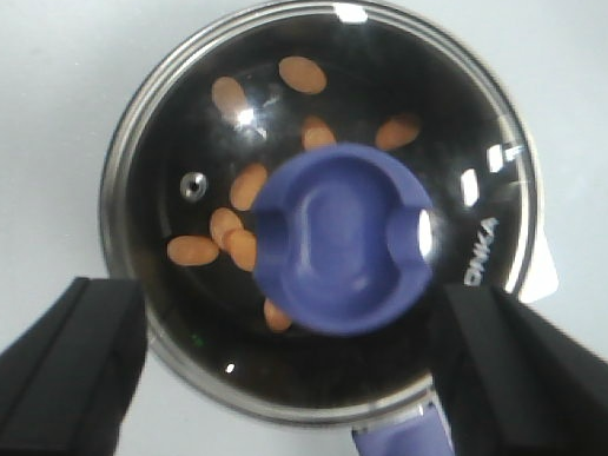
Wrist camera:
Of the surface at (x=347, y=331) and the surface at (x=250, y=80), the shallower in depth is the surface at (x=347, y=331).
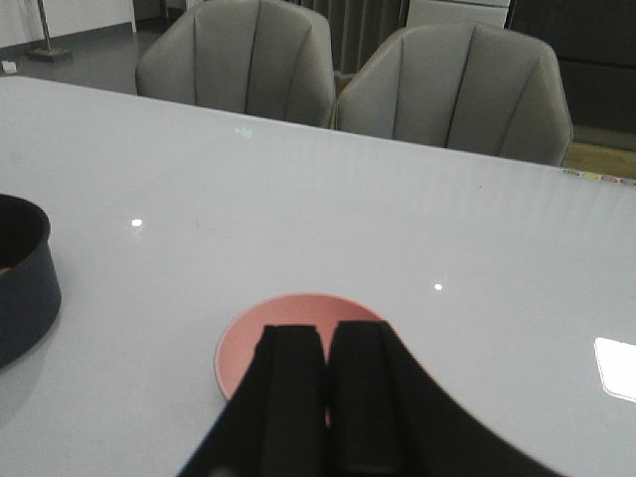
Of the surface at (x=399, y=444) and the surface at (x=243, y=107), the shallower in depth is the surface at (x=399, y=444).
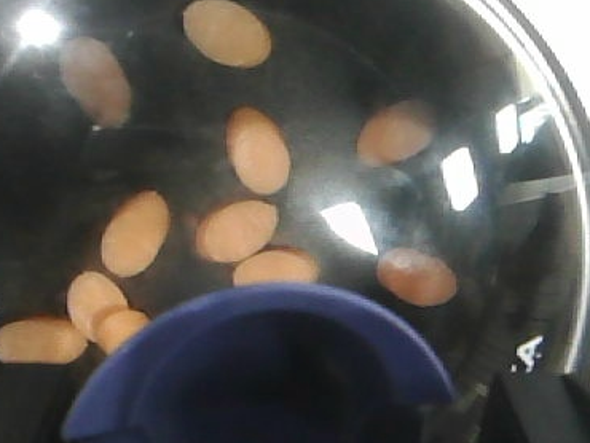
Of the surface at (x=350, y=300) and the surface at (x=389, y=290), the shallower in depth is the surface at (x=350, y=300).
